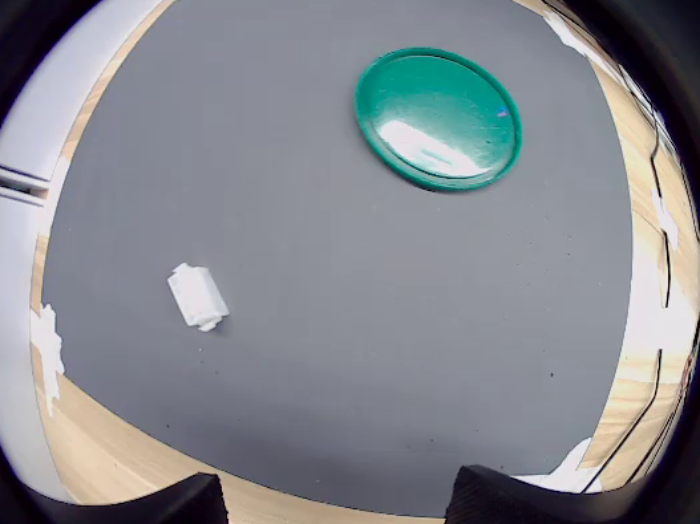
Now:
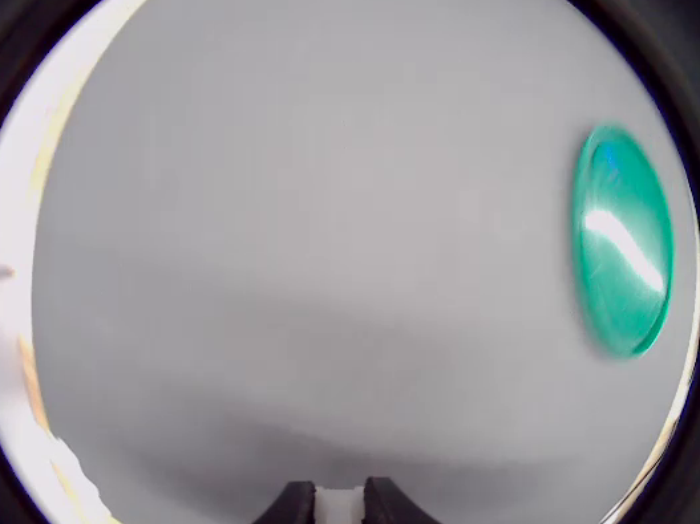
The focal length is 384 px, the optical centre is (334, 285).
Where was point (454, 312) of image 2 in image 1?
[274, 157]
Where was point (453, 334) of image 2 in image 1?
[273, 169]
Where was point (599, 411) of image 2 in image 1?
[429, 244]
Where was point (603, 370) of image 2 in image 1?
[416, 203]
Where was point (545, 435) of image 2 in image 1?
[360, 249]
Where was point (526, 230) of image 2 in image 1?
[321, 114]
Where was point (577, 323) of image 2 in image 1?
[369, 163]
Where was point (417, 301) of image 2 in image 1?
[254, 154]
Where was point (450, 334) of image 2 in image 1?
[272, 169]
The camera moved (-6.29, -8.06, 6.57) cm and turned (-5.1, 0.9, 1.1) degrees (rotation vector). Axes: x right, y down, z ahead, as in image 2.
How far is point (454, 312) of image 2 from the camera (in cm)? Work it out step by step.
In image 1: (274, 157)
Lens distortion: too large to triangulate
Estimated depth ≈ 9.4 cm
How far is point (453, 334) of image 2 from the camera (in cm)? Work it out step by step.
In image 1: (273, 169)
Lens distortion: too large to triangulate
Estimated depth ≈ 9.4 cm
